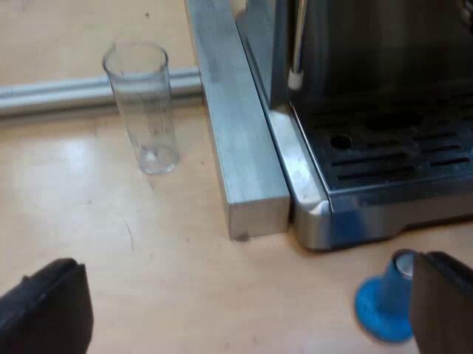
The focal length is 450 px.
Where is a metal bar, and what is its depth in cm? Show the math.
Pixel: (238, 147)
Endpoints: (210, 121), (262, 111)
Span in the image = sqrt((262 - 210)^2 + (121 - 111)^2) = 53 px
True span: about 5.0 cm
Depth = focal length * true span / span in the image = 450 * 5.0 / 53 = 42.5 cm
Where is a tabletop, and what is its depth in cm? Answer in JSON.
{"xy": [170, 280], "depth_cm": 36.6}
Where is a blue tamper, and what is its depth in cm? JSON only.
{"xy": [384, 306], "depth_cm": 32.3}
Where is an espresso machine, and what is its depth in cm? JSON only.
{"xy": [384, 147], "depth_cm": 38.1}
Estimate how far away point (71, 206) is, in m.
0.416
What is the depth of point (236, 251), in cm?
38.3
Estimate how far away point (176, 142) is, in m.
0.438
